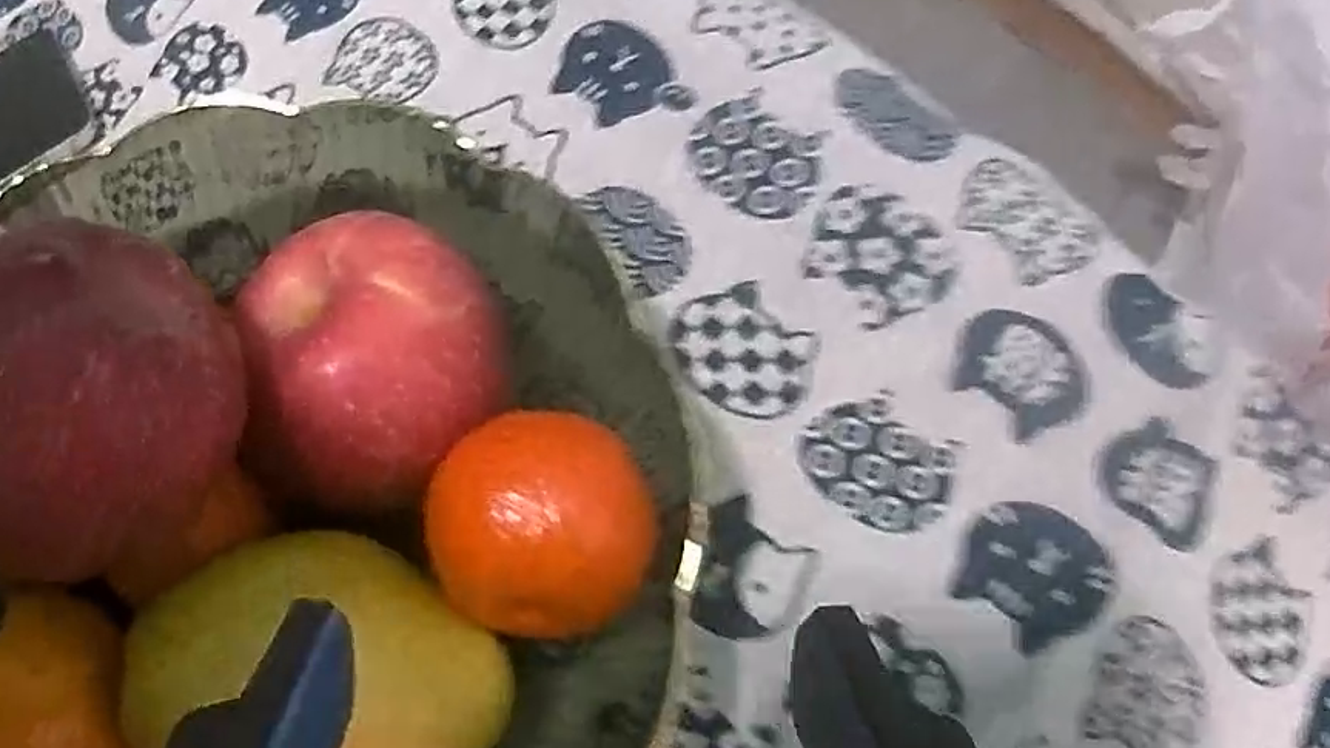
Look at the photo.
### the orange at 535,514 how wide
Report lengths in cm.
4.7 centimeters

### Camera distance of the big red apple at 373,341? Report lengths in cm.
Looks like 20.2 centimeters.

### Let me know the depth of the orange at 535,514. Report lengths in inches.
7.3 inches from the camera.

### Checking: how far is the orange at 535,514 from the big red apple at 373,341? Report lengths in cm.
~5.2 centimeters

